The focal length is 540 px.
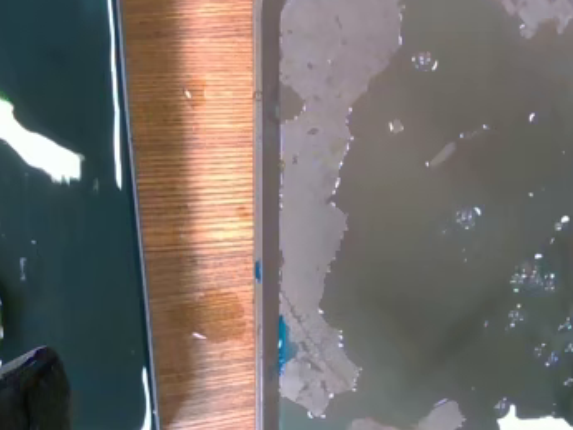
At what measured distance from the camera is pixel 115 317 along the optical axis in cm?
26.2

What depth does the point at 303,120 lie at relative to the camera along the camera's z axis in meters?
0.255

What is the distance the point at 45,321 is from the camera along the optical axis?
0.259 m

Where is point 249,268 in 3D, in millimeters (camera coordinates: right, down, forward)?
(-17, 26, 267)

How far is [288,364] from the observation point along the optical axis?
27.7cm

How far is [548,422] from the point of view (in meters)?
0.300

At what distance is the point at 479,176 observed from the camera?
269 mm

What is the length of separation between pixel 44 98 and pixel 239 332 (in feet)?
0.458

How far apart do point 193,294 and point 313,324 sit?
0.061 metres

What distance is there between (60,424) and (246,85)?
18.2 cm

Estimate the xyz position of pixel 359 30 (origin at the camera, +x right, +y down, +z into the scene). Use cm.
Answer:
(3.5, -8.8, 25.0)

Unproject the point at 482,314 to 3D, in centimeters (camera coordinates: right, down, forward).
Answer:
(10.5, 5.3, 28.3)

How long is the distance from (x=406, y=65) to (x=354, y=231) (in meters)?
0.085

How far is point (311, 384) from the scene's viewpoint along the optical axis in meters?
0.280

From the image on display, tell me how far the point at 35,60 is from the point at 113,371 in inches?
5.71

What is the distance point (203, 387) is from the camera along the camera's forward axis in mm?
276

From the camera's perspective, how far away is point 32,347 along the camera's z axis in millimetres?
261

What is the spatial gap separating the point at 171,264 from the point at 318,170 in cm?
8.3
